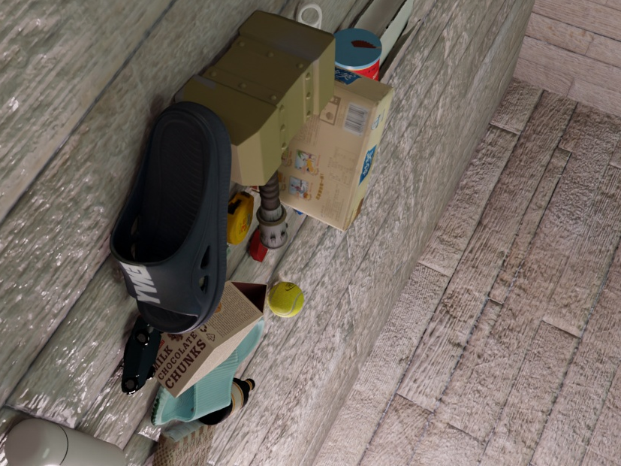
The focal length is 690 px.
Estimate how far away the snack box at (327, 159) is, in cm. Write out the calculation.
Opposite edges: (357, 75), (308, 216)
Physical size ≈ 19.6 cm
Size in pixels = √((357 − 308)² + (216 − 75)²) = 149 px
Depth = focal length × physical size ÷ size in pixels = 690 × 19.6 ÷ 149 = 90.8 cm
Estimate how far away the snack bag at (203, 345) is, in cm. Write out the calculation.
Opposite edges: (155, 379), (267, 287)
Physical size ≈ 19.8 cm
Size in pixels = √((267 − 155)² + (379 − 287)²) = 145 px
Depth = focal length × physical size ÷ size in pixels = 690 × 19.8 ÷ 145 = 94.2 cm
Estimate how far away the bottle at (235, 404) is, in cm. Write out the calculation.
Opposite edges: (251, 378), (209, 426)
Physical size ≈ 11.1 cm
Size in pixels = √((251 − 209)² + (426 − 378)²) = 64 px
Depth = focal length × physical size ÷ size in pixels = 690 × 11.1 ÷ 64 = 119.7 cm
